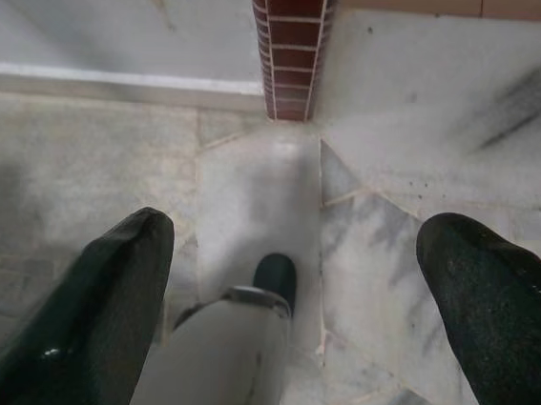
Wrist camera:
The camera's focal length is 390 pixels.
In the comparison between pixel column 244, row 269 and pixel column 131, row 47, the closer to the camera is pixel column 131, row 47.
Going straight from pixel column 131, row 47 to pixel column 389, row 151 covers 42.8 cm.
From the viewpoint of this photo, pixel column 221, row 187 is 66.4 cm away.
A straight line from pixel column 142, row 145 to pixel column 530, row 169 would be 65.3 cm long.
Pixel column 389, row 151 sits 65.6 cm from the camera.
